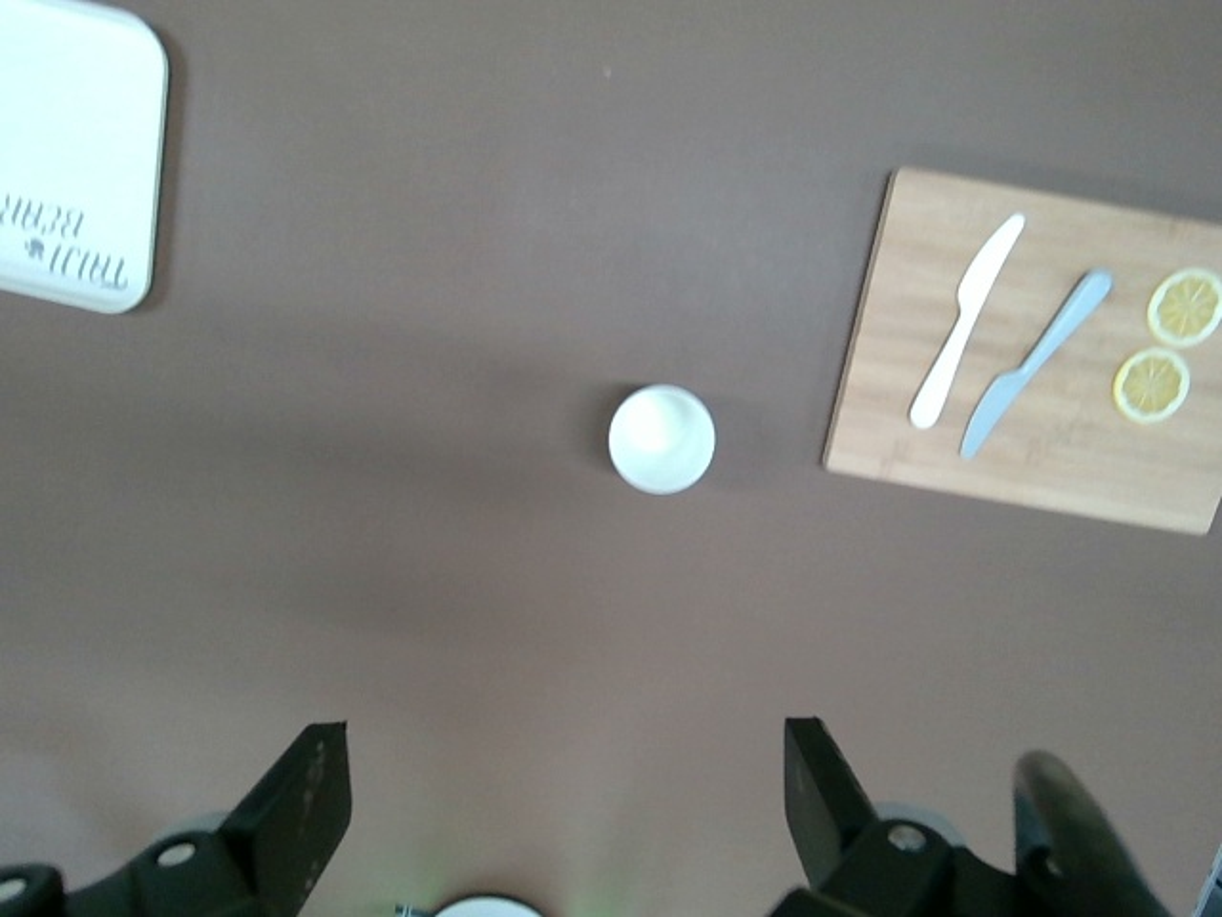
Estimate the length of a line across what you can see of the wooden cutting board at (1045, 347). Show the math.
Real size ≈ 24.1 cm
Edge pixels: (1018, 502), (1072, 199)
Size in the image = √((1072 - 1018)² + (502 - 199)²) = 308 px
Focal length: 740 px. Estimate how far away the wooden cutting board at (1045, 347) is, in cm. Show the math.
Distance from the camera = focal length · real size / size in the image = 740 · 24.1 / 308 = 57.9 cm
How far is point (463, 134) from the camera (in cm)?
56.2
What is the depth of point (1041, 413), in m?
0.596
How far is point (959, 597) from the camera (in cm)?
64.2
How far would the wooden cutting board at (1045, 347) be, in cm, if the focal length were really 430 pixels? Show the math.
Distance from the camera = focal length · real size / size in the image = 430 · 24.1 / 308 = 33.6 cm
